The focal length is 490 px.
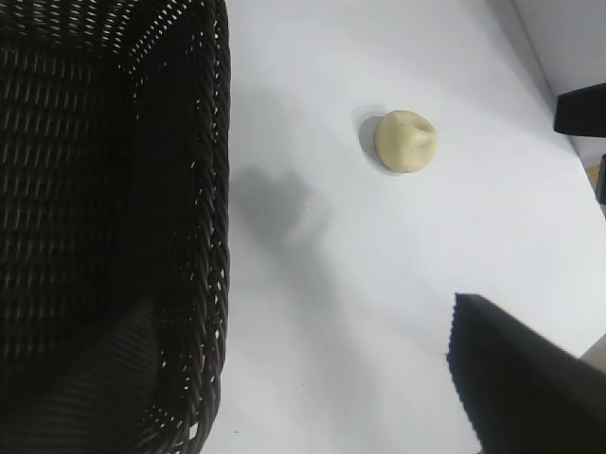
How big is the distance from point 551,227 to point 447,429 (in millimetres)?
365

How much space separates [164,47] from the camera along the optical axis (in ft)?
1.20

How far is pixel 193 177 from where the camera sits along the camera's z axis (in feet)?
0.98

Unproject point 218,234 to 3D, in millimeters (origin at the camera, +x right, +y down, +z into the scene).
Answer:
(-53, 11, 288)

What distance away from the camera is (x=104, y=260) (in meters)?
0.33

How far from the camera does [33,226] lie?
1.037 feet

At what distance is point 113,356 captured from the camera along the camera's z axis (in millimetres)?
96

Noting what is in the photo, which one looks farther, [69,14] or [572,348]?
[572,348]

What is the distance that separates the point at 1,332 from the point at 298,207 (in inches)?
10.90

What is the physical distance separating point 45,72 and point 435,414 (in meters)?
0.47

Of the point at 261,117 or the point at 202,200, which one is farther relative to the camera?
the point at 261,117

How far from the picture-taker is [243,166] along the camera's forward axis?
0.48 meters

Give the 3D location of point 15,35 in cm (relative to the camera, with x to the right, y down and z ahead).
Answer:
(-21.0, -12.9, 35.3)

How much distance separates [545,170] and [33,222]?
704 mm

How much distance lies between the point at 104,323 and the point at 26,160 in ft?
0.91

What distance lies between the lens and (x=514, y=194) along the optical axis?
697mm

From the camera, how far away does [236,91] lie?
49.7 cm

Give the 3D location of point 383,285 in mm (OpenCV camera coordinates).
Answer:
(79, 75, 522)

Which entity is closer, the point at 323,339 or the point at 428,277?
the point at 323,339

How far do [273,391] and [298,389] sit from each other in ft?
0.08

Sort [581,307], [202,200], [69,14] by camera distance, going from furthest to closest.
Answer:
[581,307] > [69,14] > [202,200]

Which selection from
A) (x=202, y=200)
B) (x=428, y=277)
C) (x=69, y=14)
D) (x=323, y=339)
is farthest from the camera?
(x=428, y=277)

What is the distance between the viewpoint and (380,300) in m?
0.51
